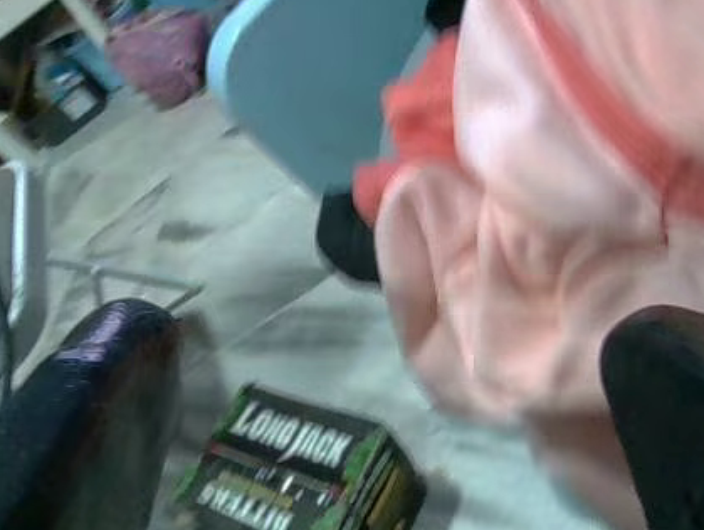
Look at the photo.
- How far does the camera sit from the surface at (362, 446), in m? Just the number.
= 0.718
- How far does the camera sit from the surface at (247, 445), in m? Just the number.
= 0.778
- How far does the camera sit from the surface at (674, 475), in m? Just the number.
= 0.080
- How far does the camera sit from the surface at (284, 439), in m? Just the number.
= 0.761
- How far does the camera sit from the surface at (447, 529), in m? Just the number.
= 0.756
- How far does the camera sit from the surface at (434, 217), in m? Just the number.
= 0.195
